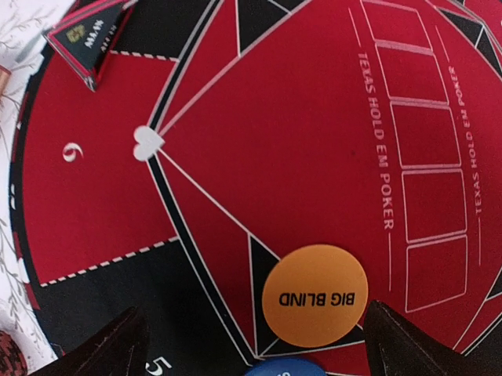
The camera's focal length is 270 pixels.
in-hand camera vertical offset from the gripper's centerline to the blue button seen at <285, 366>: down 3.2 cm
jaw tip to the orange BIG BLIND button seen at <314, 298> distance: 3.0 cm
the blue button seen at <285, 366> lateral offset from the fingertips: right 1.4 cm
